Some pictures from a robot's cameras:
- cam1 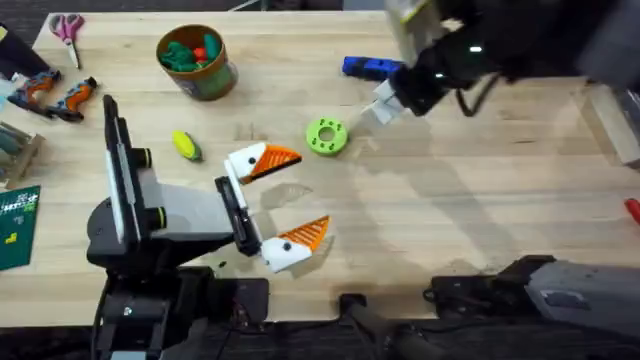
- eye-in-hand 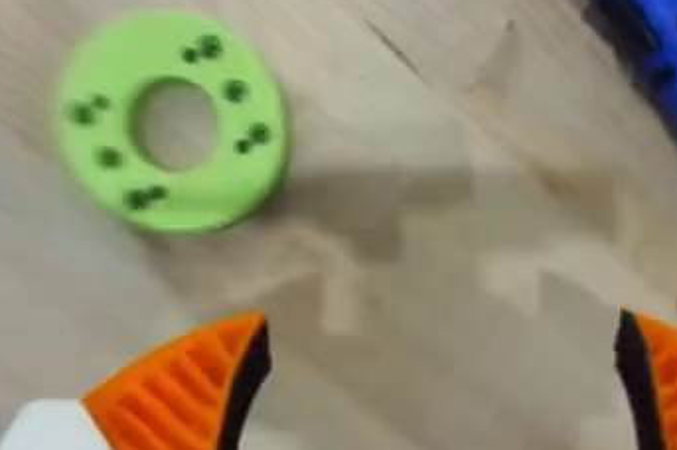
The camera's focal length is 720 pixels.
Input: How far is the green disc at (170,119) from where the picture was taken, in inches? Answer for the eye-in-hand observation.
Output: 12.1 inches
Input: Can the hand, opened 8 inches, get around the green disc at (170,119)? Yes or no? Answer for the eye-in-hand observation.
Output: yes
